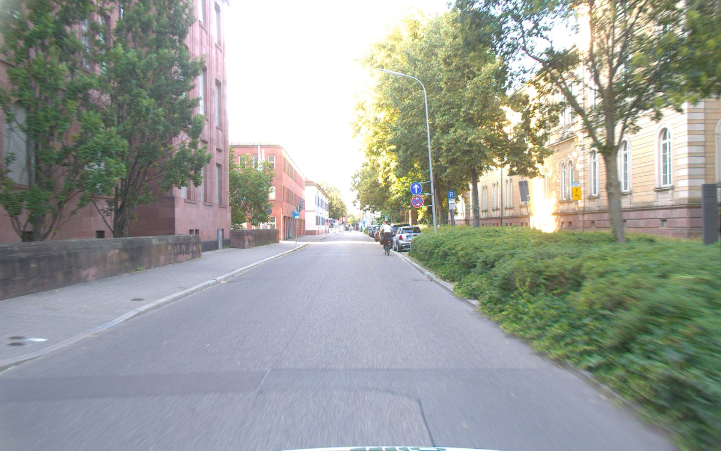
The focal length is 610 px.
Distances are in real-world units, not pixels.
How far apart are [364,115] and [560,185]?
61.3 feet

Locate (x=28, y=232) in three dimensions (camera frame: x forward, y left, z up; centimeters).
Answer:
(1796, 1001, -29)

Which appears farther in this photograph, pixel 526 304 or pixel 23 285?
pixel 23 285

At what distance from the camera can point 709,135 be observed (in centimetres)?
3344

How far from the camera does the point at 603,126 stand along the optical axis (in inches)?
508

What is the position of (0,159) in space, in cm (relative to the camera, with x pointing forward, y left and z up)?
(1669, 1006, 164)

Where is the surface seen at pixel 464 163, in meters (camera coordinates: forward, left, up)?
(32.73, -5.31, 3.01)

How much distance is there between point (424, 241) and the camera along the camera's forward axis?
24.3 m

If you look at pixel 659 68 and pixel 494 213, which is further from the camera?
pixel 494 213

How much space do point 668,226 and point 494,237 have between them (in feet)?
68.5

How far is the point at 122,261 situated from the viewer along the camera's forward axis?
57.8 feet

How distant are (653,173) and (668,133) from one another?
8.39 ft

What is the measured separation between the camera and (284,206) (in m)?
63.4

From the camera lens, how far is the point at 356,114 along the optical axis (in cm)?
5609

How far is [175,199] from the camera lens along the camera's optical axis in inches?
1025

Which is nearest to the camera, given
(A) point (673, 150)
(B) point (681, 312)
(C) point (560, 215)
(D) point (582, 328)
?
(B) point (681, 312)

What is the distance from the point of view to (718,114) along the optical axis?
1319 inches

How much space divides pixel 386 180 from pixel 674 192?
33.5 meters

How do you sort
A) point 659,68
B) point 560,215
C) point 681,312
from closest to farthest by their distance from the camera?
point 681,312 → point 659,68 → point 560,215

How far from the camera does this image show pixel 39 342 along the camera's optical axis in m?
8.52

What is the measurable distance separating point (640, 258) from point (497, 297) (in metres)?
3.05

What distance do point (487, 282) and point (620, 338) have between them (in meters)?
6.96

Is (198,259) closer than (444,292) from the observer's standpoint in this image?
No
